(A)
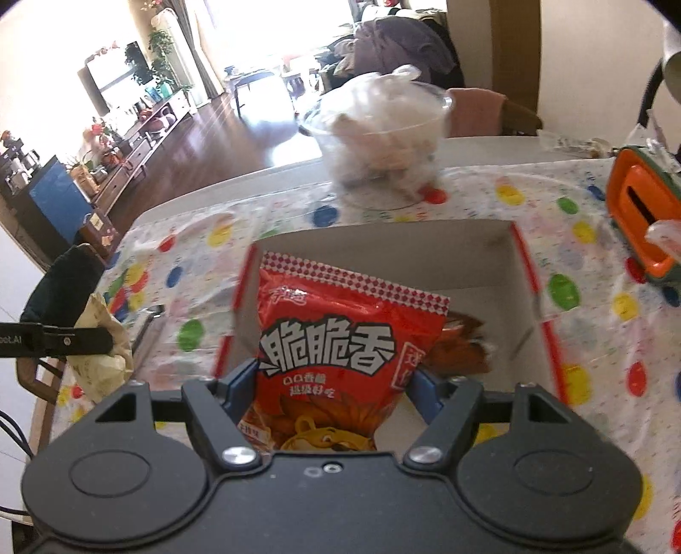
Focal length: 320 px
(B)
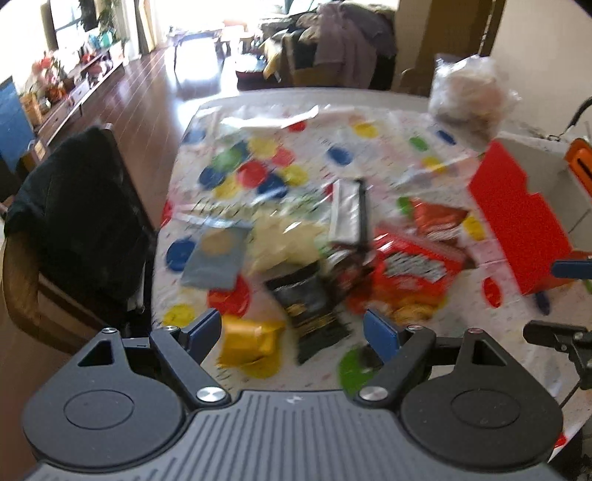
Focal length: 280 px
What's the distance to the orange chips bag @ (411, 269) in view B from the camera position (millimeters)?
248 mm, roughly.
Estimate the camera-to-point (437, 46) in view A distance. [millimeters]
Somewhere near 1311 mm.
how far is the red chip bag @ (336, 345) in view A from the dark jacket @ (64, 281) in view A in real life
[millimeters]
~881 mm
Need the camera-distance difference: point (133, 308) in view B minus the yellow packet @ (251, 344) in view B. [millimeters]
About 324 mm.
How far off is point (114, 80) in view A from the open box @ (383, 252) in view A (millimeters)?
Around 3993 mm.
